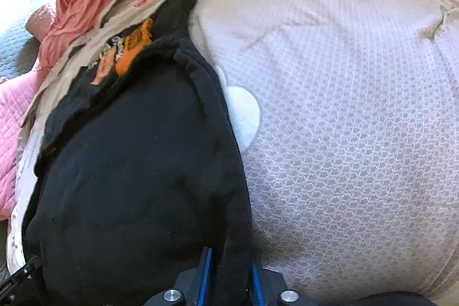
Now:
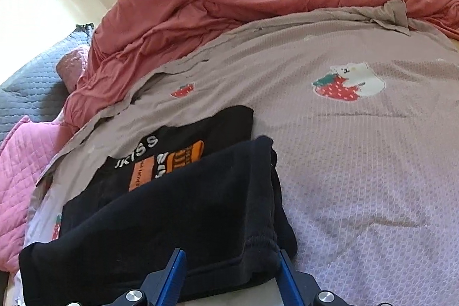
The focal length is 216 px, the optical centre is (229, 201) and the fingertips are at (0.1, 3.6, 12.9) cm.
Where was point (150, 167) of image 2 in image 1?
[111, 54]
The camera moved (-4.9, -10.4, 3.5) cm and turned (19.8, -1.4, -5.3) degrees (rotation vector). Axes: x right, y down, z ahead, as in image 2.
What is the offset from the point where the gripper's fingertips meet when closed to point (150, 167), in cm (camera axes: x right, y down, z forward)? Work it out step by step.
Match in image 1: (111, 54)
Lens distortion: too large to triangulate
Depth by eye ≈ 27.2 cm
Right of the camera ≈ -10.6 cm
Down from the camera ≈ -4.5 cm
From the fingertips = (right, down, depth) − fingertips = (-10.6, -4.5, 27.2) − (0.1, 3.6, 12.9) = (-10.7, -8.1, 14.3) cm
Between the fingers? no
